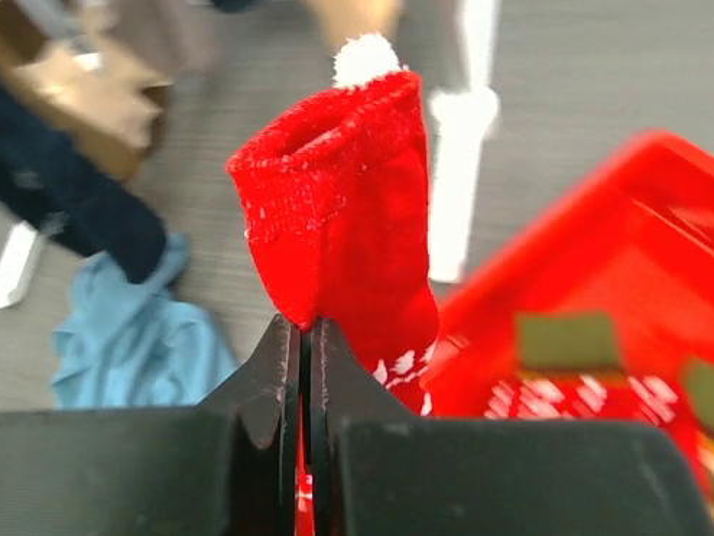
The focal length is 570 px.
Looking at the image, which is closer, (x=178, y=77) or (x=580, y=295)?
(x=580, y=295)

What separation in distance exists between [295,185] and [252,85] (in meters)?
0.62

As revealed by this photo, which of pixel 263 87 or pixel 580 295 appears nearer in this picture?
pixel 580 295

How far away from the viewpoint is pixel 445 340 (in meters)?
0.44

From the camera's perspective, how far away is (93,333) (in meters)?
0.49

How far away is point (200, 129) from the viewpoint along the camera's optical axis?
671 mm

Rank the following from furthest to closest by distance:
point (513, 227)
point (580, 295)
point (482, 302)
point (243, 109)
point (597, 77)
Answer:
1. point (243, 109)
2. point (597, 77)
3. point (513, 227)
4. point (580, 295)
5. point (482, 302)

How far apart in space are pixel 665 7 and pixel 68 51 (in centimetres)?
61.0

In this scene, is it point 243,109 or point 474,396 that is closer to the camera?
point 474,396

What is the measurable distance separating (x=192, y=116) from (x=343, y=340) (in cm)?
62.8

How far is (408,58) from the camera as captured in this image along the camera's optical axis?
0.64 m

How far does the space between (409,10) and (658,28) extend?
263 millimetres

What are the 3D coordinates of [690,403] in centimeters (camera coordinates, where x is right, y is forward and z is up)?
(23.6, 41.5, -9.6)

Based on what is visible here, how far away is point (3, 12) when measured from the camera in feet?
1.60

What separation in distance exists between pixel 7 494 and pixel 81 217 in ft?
1.59

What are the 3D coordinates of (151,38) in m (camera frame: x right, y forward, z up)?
(-0.240, 0.639, 0.267)

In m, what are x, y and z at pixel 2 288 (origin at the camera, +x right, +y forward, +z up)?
(-0.400, 0.609, -0.023)

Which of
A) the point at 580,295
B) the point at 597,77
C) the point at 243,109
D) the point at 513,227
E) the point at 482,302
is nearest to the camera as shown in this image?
the point at 482,302

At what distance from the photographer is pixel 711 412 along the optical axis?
0.41 meters

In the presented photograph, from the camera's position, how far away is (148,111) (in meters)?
0.67

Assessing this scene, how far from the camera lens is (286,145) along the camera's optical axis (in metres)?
0.11

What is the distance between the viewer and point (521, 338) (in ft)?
1.50
